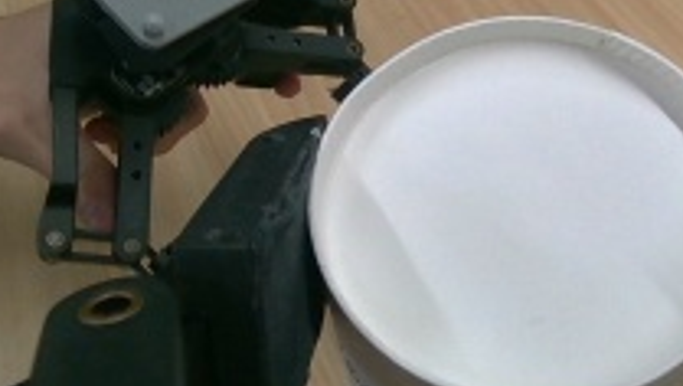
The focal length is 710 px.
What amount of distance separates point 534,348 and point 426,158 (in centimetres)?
2.5

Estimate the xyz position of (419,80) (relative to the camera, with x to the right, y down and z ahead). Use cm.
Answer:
(1.0, -1.4, 8.8)

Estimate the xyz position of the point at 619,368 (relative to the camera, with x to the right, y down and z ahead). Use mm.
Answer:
(27, 17, 68)

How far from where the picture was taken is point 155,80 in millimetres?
250

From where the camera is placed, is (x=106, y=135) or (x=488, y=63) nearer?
(x=488, y=63)

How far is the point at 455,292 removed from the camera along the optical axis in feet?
0.246

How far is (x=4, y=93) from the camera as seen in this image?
28.8cm

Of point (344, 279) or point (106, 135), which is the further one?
point (106, 135)

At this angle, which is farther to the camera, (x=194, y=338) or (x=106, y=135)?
(x=106, y=135)

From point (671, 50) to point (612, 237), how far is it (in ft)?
1.372

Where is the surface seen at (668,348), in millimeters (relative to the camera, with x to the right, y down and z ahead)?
(32, 16, 68)

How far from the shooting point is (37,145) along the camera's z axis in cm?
28.4

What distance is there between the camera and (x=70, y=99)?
0.801 ft

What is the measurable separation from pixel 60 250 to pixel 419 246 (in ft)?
0.626

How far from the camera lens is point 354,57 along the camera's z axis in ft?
0.935

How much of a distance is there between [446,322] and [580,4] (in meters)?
0.450

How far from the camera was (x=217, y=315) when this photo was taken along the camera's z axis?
7.2 centimetres

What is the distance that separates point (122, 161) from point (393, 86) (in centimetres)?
18.0

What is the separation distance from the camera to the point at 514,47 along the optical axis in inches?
3.43

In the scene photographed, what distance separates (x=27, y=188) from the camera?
448mm

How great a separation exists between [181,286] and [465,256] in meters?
0.029
